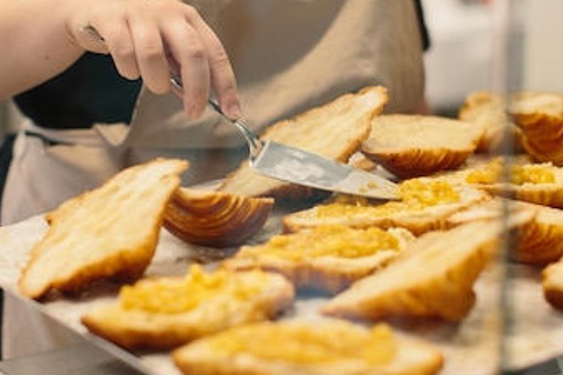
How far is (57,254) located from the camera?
0.99m

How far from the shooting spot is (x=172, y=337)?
2.80 ft

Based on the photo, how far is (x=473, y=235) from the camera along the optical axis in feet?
2.86

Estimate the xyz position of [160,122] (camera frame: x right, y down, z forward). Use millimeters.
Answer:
(-107, -58, 1128)

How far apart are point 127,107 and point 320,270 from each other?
0.34 meters

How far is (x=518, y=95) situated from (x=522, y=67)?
5 cm

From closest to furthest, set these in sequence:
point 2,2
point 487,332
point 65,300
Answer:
point 487,332 → point 65,300 → point 2,2

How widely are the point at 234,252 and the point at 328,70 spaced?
0.35 m

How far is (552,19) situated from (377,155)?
0.25 m

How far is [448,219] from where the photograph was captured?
3.25ft

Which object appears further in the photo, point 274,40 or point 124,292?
point 274,40

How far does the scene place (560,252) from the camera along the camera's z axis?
993 millimetres

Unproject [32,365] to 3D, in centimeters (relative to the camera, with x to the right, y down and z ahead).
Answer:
(-24, 17, 125)

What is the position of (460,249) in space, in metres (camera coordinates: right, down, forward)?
(0.12, 0.04, 0.87)

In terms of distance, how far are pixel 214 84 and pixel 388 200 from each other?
180 mm

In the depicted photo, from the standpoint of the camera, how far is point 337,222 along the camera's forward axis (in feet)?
3.36

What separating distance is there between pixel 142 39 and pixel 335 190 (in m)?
0.21

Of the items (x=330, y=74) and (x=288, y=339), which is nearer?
(x=288, y=339)

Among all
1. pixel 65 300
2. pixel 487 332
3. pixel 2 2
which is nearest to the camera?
pixel 487 332

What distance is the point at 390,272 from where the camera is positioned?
888mm

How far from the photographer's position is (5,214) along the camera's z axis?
4.49ft

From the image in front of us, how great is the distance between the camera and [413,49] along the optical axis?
1.28 metres

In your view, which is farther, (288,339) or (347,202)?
(347,202)
